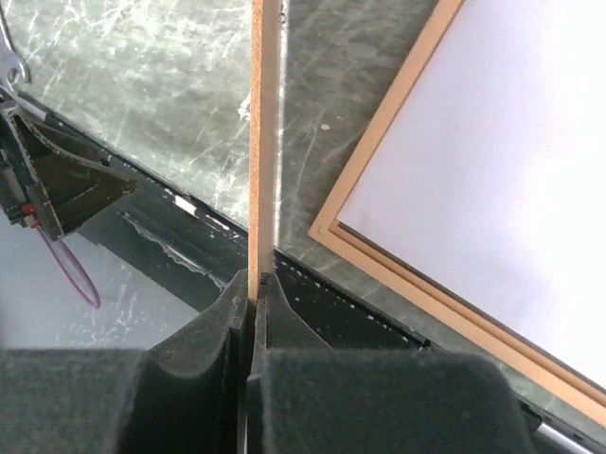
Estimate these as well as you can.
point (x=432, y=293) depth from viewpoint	38.5 centimetres
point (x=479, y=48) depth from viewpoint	33.3 centimetres
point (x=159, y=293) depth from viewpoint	50.3 centimetres
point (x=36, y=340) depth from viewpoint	61.9 centimetres
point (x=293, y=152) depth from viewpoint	40.5 centimetres
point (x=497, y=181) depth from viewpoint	35.1 centimetres
